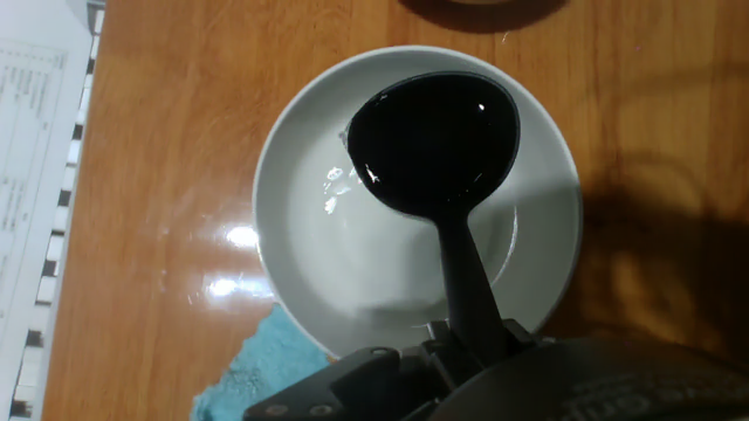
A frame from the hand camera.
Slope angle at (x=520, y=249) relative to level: 73 degrees
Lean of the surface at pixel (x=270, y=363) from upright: 85 degrees
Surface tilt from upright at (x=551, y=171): 15 degrees
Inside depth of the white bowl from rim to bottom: 74 mm
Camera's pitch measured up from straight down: 6 degrees
